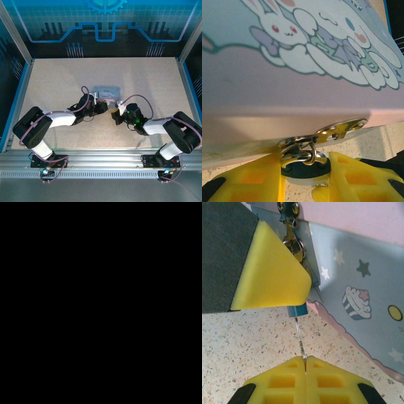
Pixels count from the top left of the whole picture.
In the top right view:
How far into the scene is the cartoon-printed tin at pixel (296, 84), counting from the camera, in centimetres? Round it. around 5 centimetres
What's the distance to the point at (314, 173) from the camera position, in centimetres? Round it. around 8 centimetres
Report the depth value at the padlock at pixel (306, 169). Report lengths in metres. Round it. around 0.08 metres
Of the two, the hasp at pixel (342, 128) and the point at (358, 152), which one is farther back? the point at (358, 152)
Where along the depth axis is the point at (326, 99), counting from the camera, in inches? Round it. around 2 inches
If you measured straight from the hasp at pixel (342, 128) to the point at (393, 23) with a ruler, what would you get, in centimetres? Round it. around 68 centimetres
